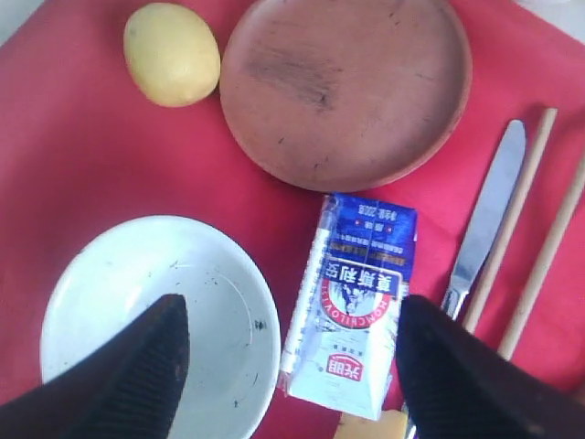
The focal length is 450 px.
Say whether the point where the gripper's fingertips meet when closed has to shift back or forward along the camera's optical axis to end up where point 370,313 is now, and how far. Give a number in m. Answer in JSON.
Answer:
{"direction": "forward", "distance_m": 0.093}

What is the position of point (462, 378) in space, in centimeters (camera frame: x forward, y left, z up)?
(8.1, -3.1, -3.1)

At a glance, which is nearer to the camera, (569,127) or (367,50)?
(569,127)

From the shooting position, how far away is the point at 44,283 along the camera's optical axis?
30.0 centimetres

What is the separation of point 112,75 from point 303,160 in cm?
14.8

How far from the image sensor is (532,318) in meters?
0.241

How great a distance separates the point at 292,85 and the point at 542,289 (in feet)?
0.605

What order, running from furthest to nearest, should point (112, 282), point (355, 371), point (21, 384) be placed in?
point (21, 384) → point (112, 282) → point (355, 371)

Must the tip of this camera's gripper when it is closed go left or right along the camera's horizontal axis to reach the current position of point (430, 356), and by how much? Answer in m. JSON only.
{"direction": "right", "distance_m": 0.028}

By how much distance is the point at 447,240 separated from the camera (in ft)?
0.843

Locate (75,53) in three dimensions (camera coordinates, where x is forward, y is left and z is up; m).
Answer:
(0.318, 0.150, 0.104)

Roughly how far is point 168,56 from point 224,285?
138 millimetres

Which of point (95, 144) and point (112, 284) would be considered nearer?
point (112, 284)

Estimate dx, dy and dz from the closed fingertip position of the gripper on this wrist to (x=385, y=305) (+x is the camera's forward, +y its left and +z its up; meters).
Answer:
(0.095, -0.044, -0.015)

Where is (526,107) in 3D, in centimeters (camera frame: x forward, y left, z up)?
(25.8, -13.3, 5.4)

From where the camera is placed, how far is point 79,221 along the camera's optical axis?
0.302m

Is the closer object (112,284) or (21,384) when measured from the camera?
(112,284)

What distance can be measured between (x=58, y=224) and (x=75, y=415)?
10.63 inches

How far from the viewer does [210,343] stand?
0.268m

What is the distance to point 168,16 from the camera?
0.267 meters

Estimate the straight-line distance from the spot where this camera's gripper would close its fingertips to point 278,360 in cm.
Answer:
10.2

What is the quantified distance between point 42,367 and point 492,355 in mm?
228

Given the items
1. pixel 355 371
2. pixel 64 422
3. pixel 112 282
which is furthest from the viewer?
pixel 112 282

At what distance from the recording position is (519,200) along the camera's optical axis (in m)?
0.248

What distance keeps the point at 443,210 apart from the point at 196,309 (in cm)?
15.7

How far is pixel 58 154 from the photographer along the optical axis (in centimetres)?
31.1

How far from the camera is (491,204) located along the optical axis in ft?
0.834
